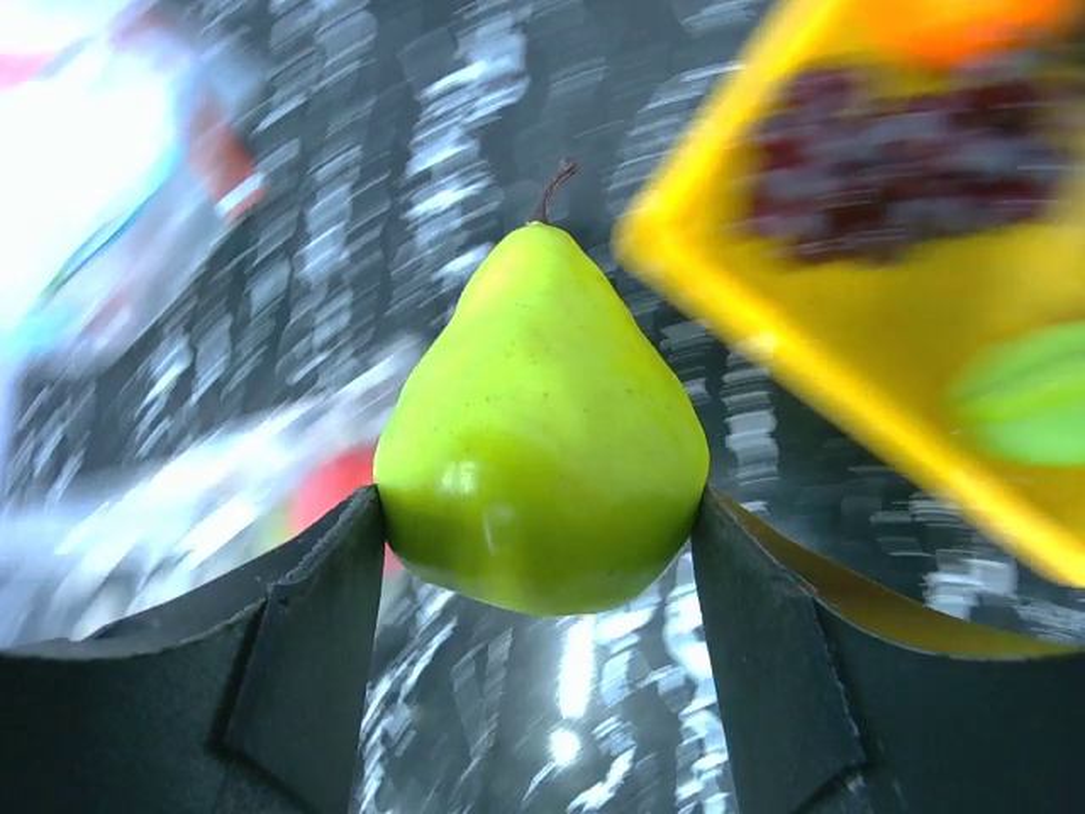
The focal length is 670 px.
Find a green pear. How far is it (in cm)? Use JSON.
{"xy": [539, 465], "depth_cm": 12.0}
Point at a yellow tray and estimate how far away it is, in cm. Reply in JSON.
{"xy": [872, 343], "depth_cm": 32.9}
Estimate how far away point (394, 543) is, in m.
0.14
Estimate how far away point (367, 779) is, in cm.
45.3
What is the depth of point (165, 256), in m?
0.55
